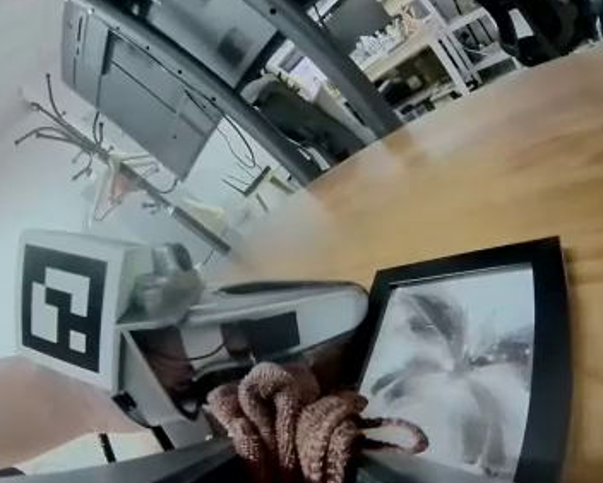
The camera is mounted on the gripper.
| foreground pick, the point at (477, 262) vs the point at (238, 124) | the point at (477, 262) |
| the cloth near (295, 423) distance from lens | 3.0 in |
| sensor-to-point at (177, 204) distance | 39.5 in |
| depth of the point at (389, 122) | 17.0 in |
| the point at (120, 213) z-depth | 51.0 in |
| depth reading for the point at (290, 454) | 2.9 in |
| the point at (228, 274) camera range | 23.5 in |
